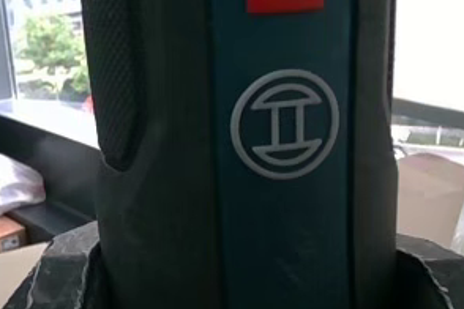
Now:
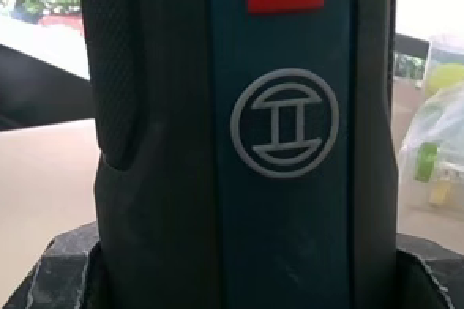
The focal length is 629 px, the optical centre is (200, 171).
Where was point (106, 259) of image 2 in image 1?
on the gripper
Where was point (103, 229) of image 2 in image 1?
on the gripper
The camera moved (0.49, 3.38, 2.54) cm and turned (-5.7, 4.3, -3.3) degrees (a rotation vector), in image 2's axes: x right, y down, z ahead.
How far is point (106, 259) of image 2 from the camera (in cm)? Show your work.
In image 1: it moves with the camera, so can't triangulate
Depth by eye ~ 7.6 cm
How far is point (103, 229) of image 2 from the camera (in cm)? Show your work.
In image 1: it moves with the camera, so can't triangulate
Depth by eye ~ 7.4 cm
